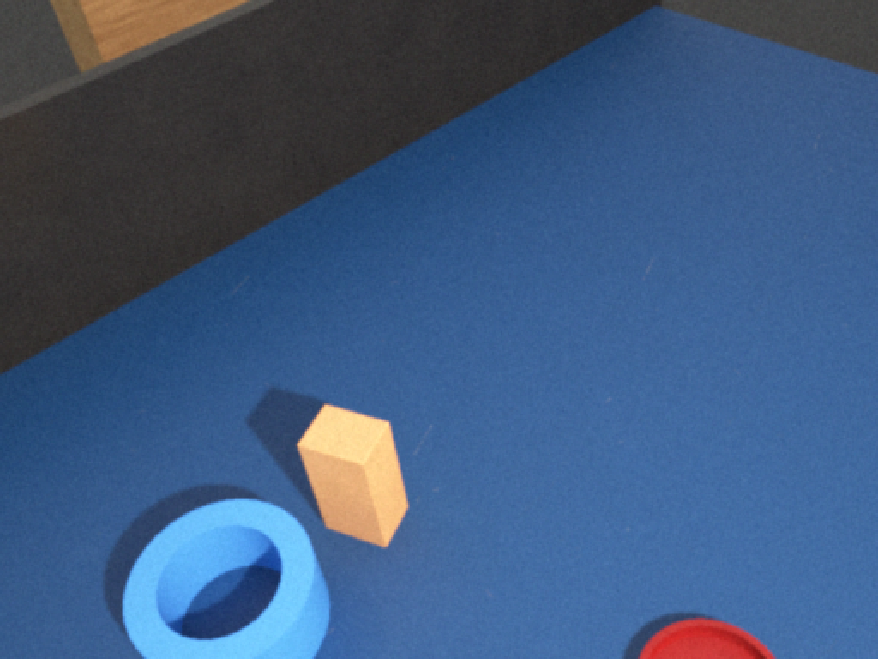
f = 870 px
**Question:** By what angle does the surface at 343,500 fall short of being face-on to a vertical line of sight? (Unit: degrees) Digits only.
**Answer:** 90

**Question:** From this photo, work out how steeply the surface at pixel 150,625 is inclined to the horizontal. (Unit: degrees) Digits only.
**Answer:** 0

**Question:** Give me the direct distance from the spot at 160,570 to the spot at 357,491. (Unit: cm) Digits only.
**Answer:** 12.8

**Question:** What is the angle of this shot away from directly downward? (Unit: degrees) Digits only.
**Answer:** 46

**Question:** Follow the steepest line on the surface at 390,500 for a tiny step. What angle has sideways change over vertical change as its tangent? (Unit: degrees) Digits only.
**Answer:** 0

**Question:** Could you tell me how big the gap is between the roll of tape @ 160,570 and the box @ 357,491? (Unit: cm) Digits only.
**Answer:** 2.4

